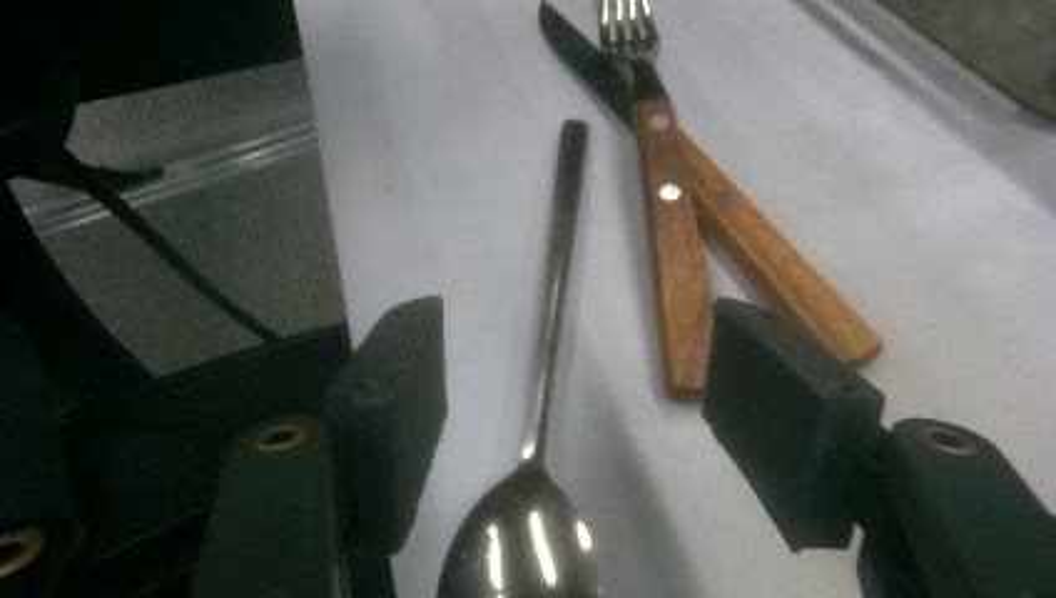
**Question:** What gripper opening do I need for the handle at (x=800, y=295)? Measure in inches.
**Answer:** approximately 0.6in

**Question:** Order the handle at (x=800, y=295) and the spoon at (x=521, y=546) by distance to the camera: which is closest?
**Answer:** the spoon

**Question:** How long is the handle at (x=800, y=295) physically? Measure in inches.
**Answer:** approximately 2.9in

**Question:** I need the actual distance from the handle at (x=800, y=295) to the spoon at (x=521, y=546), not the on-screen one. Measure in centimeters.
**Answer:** approximately 9.9cm

